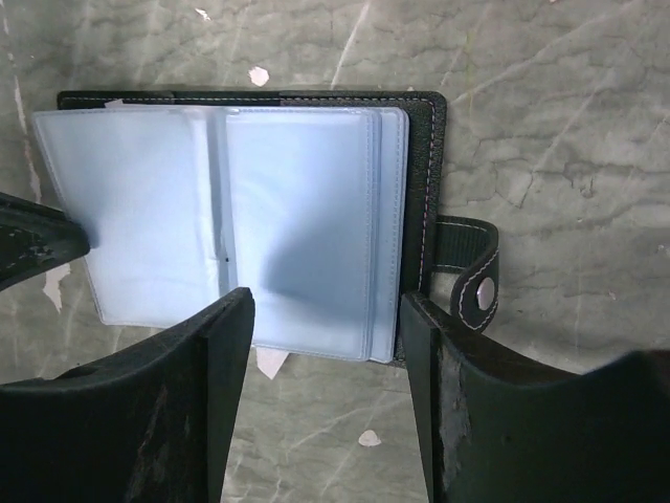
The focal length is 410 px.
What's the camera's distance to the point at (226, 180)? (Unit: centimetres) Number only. 15.8
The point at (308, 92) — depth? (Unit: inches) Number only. 5.8
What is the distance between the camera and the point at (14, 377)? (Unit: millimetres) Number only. 245
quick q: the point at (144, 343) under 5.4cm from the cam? no
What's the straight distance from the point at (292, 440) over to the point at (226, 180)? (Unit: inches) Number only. 5.0
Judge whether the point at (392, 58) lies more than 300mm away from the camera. no
